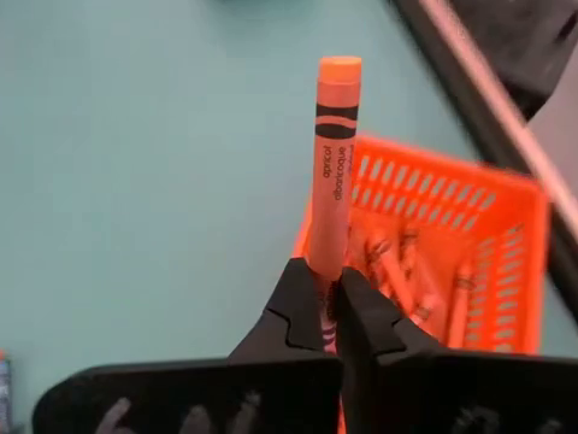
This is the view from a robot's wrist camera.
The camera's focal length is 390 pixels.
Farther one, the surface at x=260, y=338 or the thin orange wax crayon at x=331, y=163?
The thin orange wax crayon at x=331, y=163

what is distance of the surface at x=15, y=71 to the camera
307 mm

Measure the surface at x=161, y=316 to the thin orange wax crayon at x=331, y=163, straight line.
183 mm

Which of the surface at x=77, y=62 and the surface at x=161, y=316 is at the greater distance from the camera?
The surface at x=77, y=62

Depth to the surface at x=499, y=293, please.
205 mm

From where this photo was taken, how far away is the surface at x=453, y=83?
291 mm

